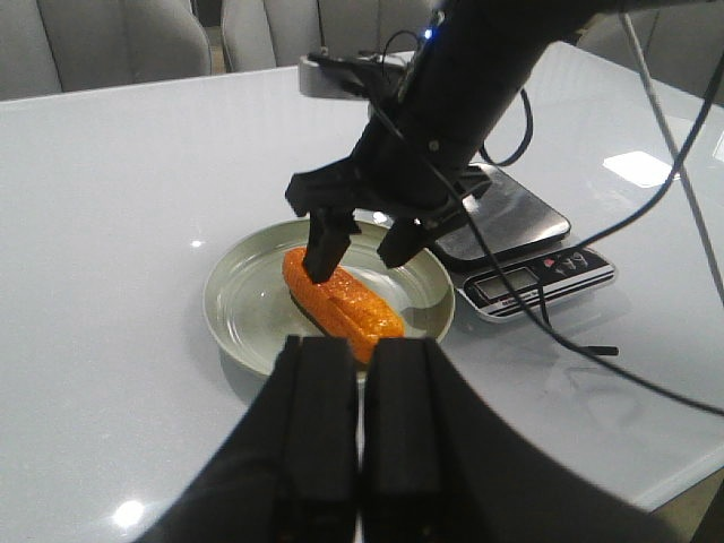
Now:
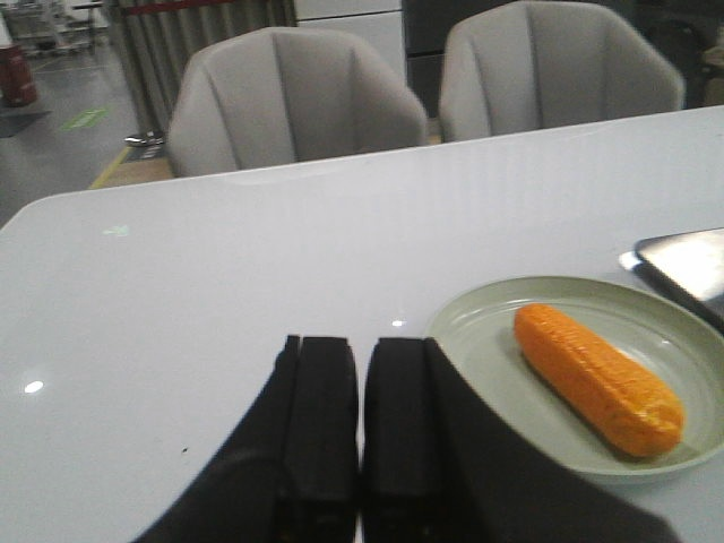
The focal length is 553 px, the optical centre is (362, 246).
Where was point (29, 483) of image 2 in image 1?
out of view
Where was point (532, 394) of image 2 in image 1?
[296, 326]
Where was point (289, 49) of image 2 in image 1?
out of view
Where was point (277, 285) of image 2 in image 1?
[49, 241]
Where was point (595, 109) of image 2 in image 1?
[371, 36]
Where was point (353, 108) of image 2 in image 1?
[124, 24]
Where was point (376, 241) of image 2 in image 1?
[156, 186]
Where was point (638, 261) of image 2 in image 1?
hidden
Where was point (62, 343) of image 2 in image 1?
out of view
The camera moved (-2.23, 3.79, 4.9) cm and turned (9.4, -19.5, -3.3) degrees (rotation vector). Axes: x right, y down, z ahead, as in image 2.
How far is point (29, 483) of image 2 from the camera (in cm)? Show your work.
In image 1: out of view, so can't triangulate
Depth ≈ 34.6 cm
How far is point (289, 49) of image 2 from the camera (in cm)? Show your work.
In image 1: out of view, so can't triangulate
Depth ≈ 109.3 cm
